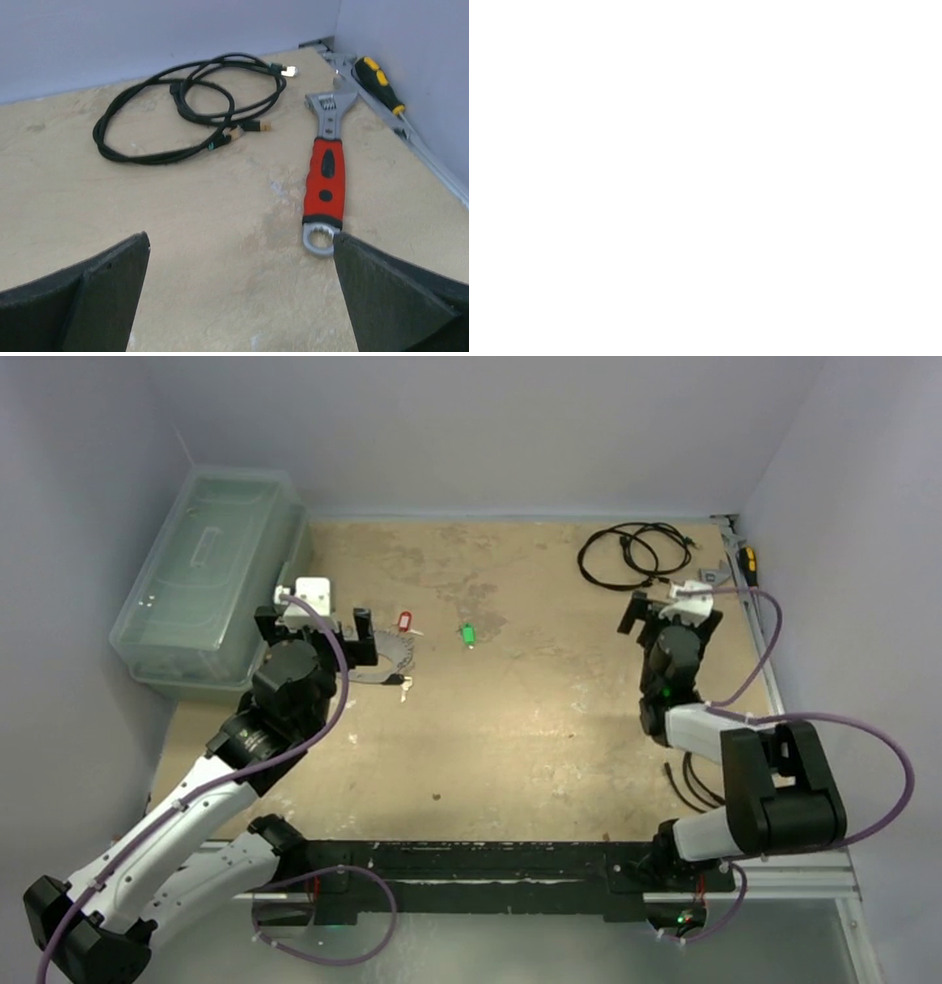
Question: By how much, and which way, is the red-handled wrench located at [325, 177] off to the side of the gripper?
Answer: right by 7.7 centimeters

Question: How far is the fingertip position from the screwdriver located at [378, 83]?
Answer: 36.6 centimeters

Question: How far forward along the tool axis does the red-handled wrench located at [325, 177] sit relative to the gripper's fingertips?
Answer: 12.2 centimeters

